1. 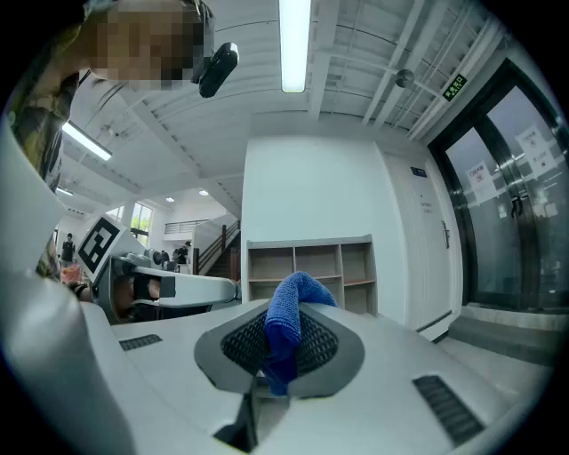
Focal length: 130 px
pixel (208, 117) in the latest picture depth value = 1.270 m
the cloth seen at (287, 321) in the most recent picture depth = 0.074 m
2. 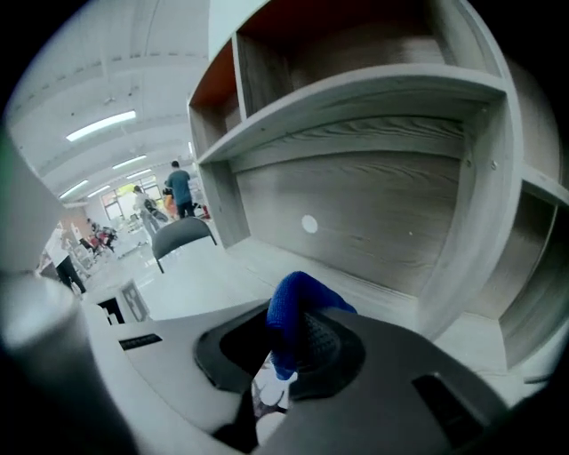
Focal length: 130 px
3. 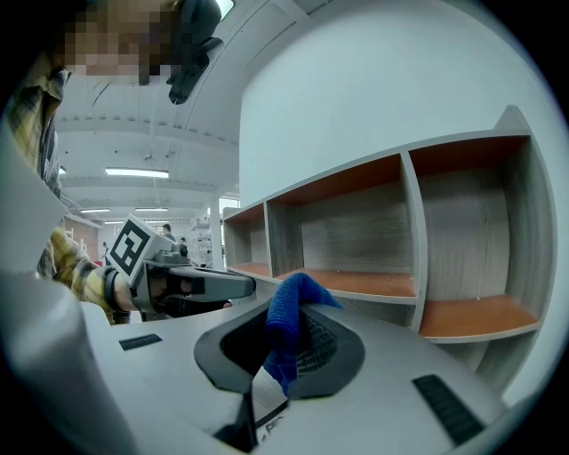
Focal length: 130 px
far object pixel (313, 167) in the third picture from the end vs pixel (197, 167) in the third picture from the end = Pixel (197, 167) in the third picture from the end
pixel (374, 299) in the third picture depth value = 0.167 m
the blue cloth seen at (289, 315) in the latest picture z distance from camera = 0.079 m
